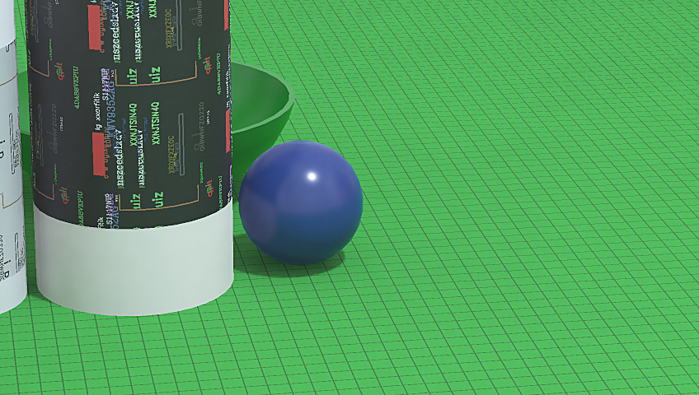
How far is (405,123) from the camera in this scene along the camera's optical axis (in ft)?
4.174

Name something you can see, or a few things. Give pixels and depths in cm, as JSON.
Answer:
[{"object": "ball", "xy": [300, 202], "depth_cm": 103.6}]

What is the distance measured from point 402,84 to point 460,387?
0.424 m

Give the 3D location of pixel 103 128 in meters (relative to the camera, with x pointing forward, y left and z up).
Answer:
(0.983, 0.103, 0.029)

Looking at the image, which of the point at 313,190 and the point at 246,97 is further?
the point at 246,97

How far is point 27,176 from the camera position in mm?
1185

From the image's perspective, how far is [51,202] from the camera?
1.009m

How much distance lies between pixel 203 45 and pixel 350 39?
450 millimetres

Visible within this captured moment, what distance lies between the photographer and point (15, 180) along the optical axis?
3.300 feet

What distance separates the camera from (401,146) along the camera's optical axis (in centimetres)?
123.5

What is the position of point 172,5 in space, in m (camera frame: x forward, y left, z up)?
(0.971, 0.073, 0.080)

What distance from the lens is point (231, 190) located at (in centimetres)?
103.4

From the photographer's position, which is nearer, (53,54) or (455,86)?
(53,54)

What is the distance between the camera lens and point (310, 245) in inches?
41.11

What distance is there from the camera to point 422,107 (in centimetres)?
129.9

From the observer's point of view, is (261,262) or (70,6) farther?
(261,262)

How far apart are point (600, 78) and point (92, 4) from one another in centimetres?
46.2

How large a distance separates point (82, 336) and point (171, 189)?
7.2cm
